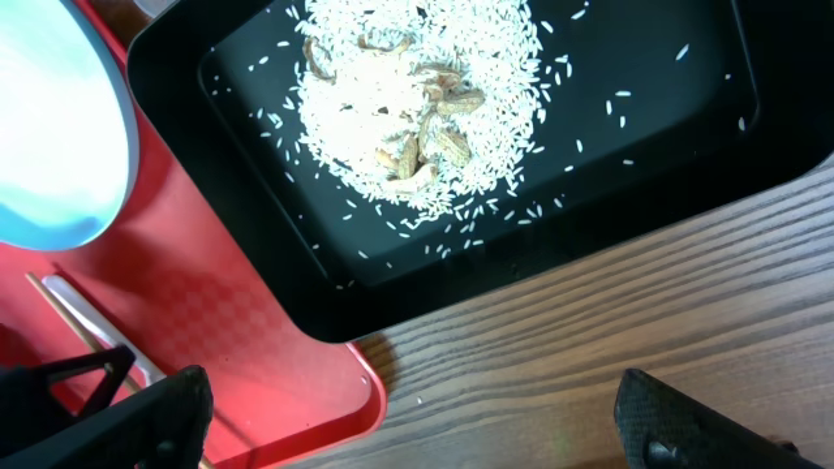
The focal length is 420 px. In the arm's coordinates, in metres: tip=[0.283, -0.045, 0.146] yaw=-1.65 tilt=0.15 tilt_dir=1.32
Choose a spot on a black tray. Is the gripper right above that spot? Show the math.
Black tray: pixel (757, 39)
Going straight down, the gripper lands at: (456, 188)
Error right in the image ~ 0.127 m
Error up in the image ~ 0.075 m
Image right, in the arm's axes = (cos(yaw), sin(yaw)) = (cos(-1.65), sin(-1.65)) = (-0.079, -0.997)
Image up, in the arm's axes = (-sin(yaw), cos(yaw)) = (0.997, -0.079)
Move = error right * image right + error up * image up = 0.127 * (-0.079, -0.997) + 0.075 * (0.997, -0.079) = (0.065, -0.133) m
Goal = tip + move = (0.283, -0.045) + (0.065, -0.133) = (0.348, -0.178) m
Distance to move = sqrt(0.065**2 + (-0.133)**2) = 0.148 m
Lined up (within 0.02 m)? 0.148 >= 0.02, so no
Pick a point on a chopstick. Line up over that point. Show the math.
Chopstick: pixel (73, 323)
Going straight down, the gripper lands at: (456, 188)
Error right in the image ~ -0.304 m
Error up in the image ~ -0.129 m
Image right, in the arm's axes = (cos(yaw), sin(yaw)) = (cos(-1.65), sin(-1.65)) = (-0.079, -0.997)
Image up, in the arm's axes = (-sin(yaw), cos(yaw)) = (0.997, -0.079)
Move = error right * image right + error up * image up = -0.304 * (-0.079, -0.997) + (-0.129) * (0.997, -0.079) = (-0.105, 0.313) m
Goal = tip + move = (0.283, -0.045) + (-0.105, 0.313) = (0.178, 0.268) m
Distance to move = sqrt((-0.105)**2 + 0.313**2) = 0.330 m
Lined up already (within 0.02 m)? 0.330 >= 0.02, so no
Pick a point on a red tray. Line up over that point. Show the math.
Red tray: pixel (166, 275)
Going straight down, the gripper lands at: (456, 188)
Error right in the image ~ -0.205 m
Error up in the image ~ -0.075 m
Image right, in the arm's axes = (cos(yaw), sin(yaw)) = (cos(-1.65), sin(-1.65)) = (-0.079, -0.997)
Image up, in the arm's axes = (-sin(yaw), cos(yaw)) = (0.997, -0.079)
Move = error right * image right + error up * image up = -0.205 * (-0.079, -0.997) + (-0.075) * (0.997, -0.079) = (-0.059, 0.210) m
Goal = tip + move = (0.283, -0.045) + (-0.059, 0.210) = (0.224, 0.165) m
Distance to move = sqrt((-0.059)**2 + 0.210**2) = 0.218 m
Lined up already (within 0.02 m)? 0.218 >= 0.02, so no
